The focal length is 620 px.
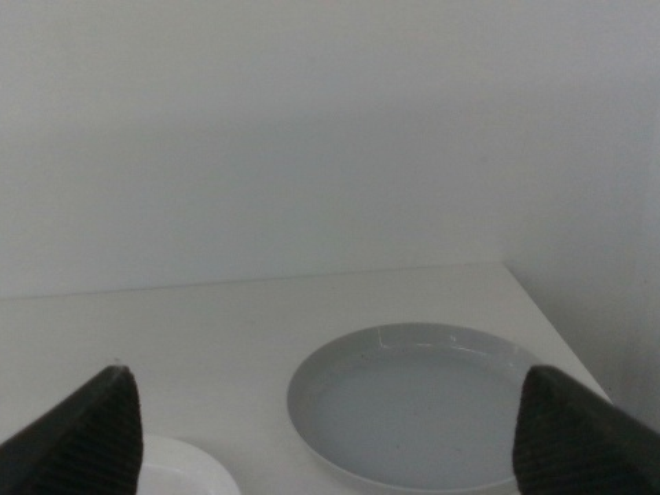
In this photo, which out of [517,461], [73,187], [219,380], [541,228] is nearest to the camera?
[517,461]

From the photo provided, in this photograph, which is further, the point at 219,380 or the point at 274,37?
the point at 274,37

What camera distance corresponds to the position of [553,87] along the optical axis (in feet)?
2.003

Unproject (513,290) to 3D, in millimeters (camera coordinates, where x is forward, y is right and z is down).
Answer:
(615, 177, 42)

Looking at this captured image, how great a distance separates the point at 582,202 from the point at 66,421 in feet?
2.119

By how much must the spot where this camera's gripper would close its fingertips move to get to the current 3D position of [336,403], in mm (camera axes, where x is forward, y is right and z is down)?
(332, 4, 81)

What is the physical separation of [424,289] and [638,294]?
24.0cm

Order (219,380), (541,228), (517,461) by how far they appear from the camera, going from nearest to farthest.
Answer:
(517,461) < (219,380) < (541,228)

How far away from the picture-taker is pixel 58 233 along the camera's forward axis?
2.045 ft

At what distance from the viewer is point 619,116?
0.627 m

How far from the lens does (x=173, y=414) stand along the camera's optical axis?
443 millimetres

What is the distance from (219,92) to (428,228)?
9.96 inches

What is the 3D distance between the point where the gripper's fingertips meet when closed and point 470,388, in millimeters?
369

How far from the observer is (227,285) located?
63.5cm

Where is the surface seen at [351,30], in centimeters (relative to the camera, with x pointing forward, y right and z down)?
(57.4, 1.9, -19.9)

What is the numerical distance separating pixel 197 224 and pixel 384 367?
25.7 centimetres

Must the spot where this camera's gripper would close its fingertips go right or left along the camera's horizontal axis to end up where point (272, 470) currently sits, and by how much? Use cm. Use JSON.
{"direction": "left", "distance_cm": 3.6}

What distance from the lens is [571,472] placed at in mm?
100

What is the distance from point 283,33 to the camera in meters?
0.569

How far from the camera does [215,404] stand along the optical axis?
0.453 meters

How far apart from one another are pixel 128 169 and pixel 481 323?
36.5 cm

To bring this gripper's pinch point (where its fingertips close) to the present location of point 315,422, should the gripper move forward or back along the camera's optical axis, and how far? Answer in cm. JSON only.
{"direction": "forward", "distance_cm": 31.3}

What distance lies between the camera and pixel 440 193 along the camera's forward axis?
641 millimetres

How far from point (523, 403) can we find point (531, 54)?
544mm

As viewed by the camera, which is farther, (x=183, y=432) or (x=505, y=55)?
(x=505, y=55)

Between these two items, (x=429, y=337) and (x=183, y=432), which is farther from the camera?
(x=429, y=337)

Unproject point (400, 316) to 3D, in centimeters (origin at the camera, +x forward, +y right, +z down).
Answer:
(57.0, 6.4, 6.3)
